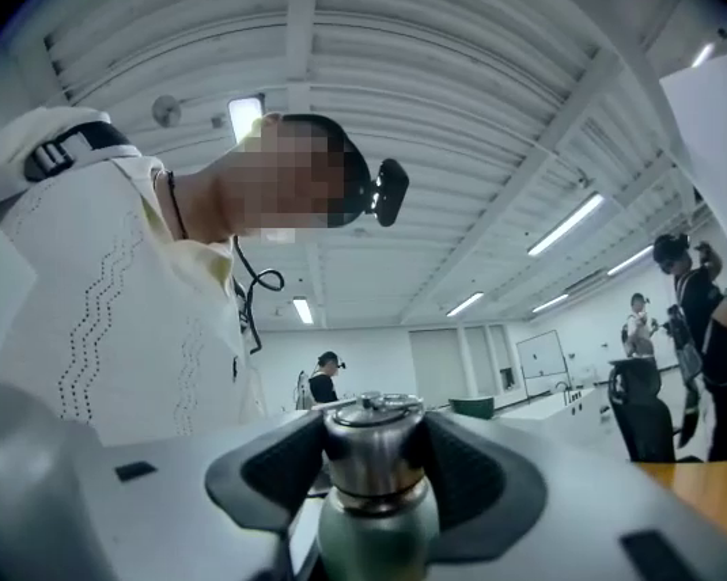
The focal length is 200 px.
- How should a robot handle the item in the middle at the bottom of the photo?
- Grip it firmly around the sides and keep it upright, in case there is liquid inside.
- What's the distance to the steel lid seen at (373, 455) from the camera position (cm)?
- 7 centimeters
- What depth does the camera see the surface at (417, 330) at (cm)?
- 468 centimeters
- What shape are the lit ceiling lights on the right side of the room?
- Long, thin strips
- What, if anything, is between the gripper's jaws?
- The jaws are around the silvery metal top of a green bottle-like container.
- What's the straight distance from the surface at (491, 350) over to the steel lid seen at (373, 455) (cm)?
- 558 centimeters
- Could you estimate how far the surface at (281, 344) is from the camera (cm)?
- 427 centimeters
